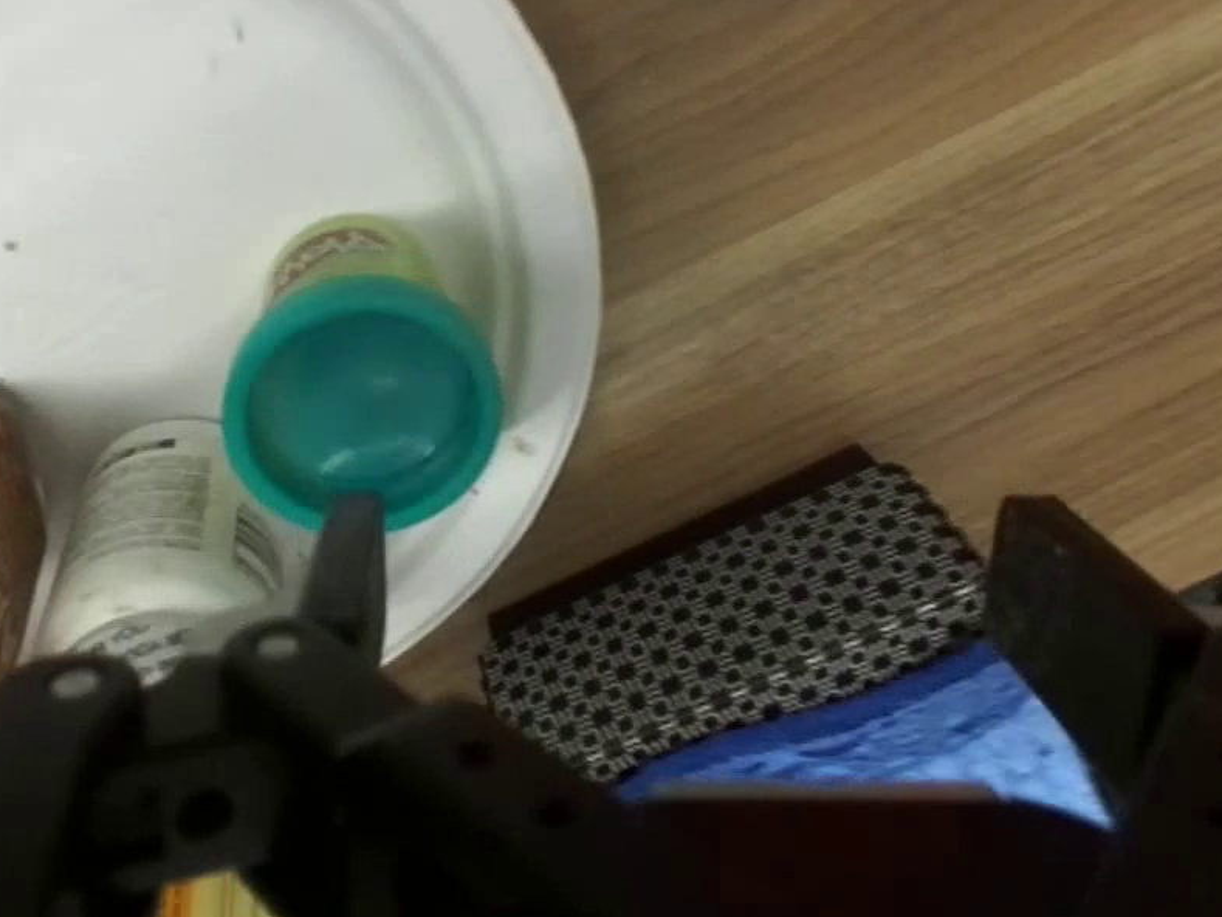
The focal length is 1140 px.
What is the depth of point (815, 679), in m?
0.245
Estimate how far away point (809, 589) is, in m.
0.257
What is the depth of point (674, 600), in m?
0.274
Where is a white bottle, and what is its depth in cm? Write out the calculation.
Pixel: (172, 558)
Edge pixels: (74, 518), (279, 586)
Size in pixels = sqrt((279 - 74)**2 + (586 - 518)**2) = 216 px
Physical size ~ 4.4 cm
Distance = focal length * physical size / size in pixels = 1140 * 4.4 / 216 = 23.2 cm
